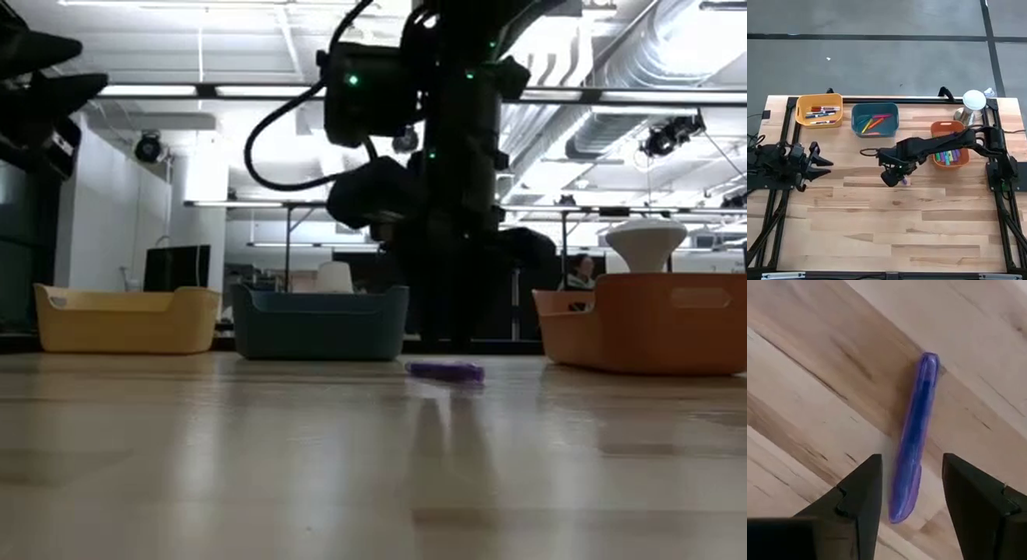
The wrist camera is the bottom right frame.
forward reach from the fingertips to the purple marker at pixel (x=915, y=435): 17 mm
vertical error from the gripper's centerline to the purple marker at pixel (x=915, y=435), wrist view: up: 5 mm
